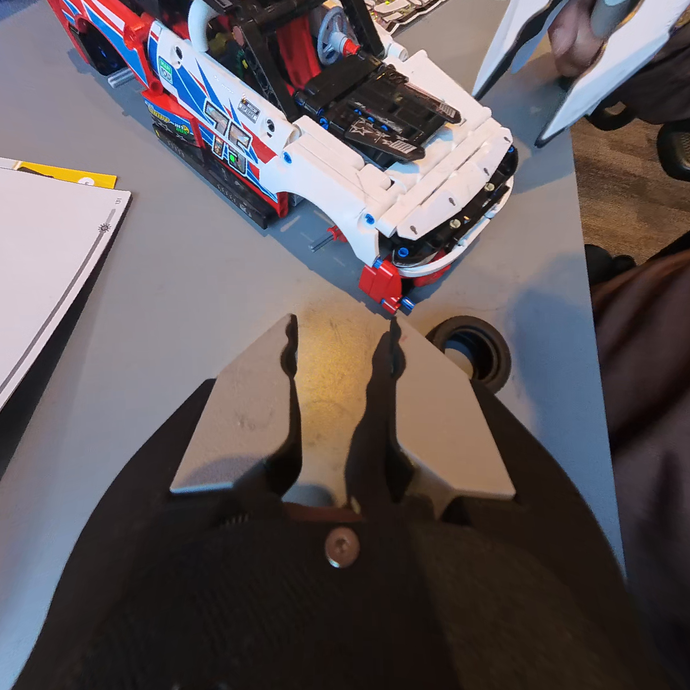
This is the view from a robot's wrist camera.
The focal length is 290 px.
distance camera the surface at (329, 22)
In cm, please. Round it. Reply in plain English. About 15 cm from the camera.
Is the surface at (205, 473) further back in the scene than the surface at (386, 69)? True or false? false
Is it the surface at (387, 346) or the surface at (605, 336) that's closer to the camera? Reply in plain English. The surface at (387, 346) is the nearer one.
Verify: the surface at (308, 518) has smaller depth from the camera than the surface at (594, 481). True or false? true
